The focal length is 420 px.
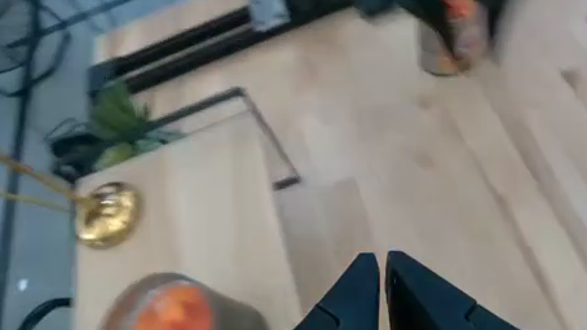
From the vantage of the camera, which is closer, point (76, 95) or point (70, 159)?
point (70, 159)

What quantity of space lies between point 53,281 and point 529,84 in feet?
5.83

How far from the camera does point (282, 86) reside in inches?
24.50

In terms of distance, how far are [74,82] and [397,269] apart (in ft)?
8.15

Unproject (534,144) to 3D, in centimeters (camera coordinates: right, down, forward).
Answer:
(27.6, -2.4, 45.5)

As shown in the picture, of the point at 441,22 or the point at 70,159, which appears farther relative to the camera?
the point at 70,159

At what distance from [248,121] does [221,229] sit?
0.365ft

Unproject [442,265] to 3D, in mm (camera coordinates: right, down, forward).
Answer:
(158, 106, 423)

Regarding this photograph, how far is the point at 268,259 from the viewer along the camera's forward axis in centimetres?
33.3

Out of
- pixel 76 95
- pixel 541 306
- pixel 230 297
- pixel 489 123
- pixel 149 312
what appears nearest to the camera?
pixel 149 312

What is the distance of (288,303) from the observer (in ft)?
1.01

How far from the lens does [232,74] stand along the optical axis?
0.67 m

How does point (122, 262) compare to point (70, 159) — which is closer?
point (122, 262)

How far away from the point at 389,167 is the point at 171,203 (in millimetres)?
255

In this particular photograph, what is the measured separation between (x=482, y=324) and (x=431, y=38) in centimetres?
50.2

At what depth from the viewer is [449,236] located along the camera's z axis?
0.44 meters

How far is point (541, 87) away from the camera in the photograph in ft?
1.60

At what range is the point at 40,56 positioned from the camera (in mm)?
2474

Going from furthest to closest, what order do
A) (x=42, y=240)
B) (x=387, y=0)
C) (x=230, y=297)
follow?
(x=42, y=240) > (x=387, y=0) > (x=230, y=297)

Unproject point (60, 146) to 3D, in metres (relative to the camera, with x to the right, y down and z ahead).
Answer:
(-0.345, -0.026, 0.662)

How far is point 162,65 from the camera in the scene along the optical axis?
0.70 m

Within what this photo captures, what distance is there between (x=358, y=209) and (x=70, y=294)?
1515 millimetres

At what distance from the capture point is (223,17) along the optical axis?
27.86 inches
